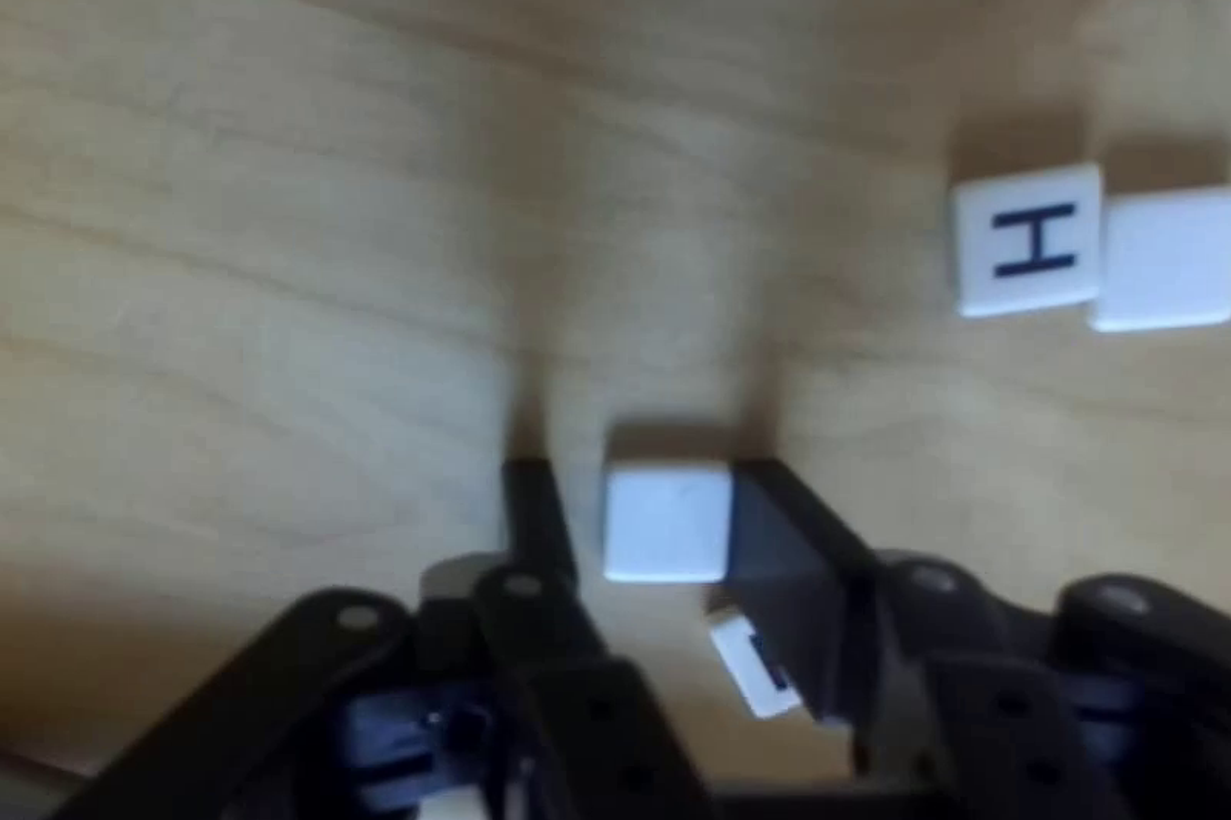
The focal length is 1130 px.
To pick up the blank white block, how wide is it across? Roughly is fine. Reply in plain English.
Answer: The blank white block is approximately 2 centimetres in width.
